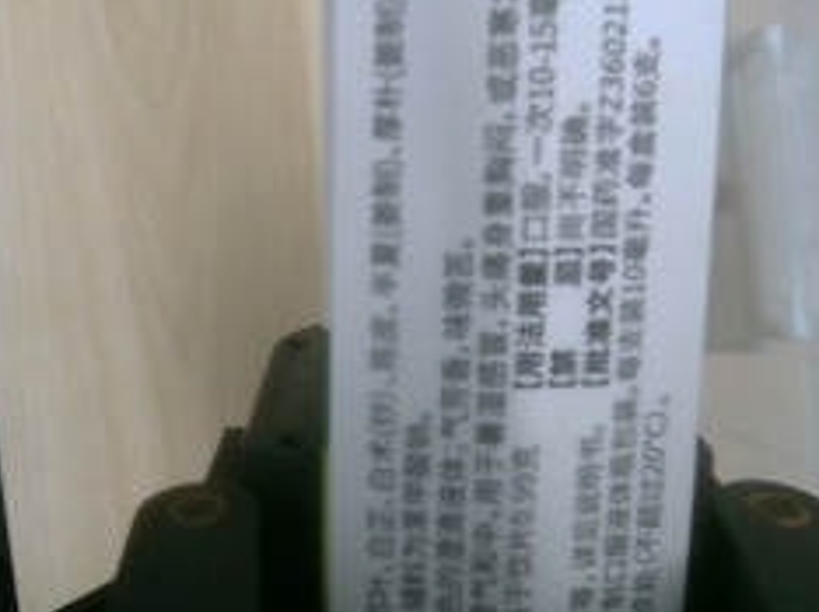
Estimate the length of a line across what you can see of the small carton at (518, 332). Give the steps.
Real size: about 3.2 cm
Opposite edges: (330, 332), (701, 332)
Size in the image = 701 - 330 = 371 px
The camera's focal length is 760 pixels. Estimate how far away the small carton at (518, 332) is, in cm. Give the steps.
Distance = focal length * real size / size in the image = 760 * 3.2 / 371 = 6.6 cm
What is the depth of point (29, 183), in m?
0.241
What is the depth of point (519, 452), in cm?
6.5
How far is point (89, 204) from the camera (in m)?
0.243
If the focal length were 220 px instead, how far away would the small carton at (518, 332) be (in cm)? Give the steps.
Distance = focal length * real size / size in the image = 220 * 3.2 / 371 = 1.9 cm
